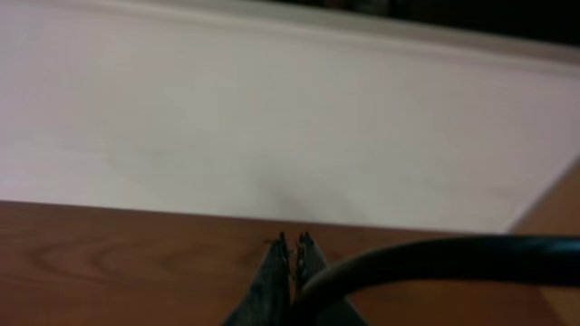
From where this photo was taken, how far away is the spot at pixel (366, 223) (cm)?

About 59.6cm.

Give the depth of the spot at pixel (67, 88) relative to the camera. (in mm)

Depth: 404mm.

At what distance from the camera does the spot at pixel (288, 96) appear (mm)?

Maybe 423mm.

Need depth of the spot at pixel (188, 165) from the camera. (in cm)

It's roughly 49.2cm from the lens.

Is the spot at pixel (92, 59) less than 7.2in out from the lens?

nope

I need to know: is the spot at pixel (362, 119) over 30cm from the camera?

yep

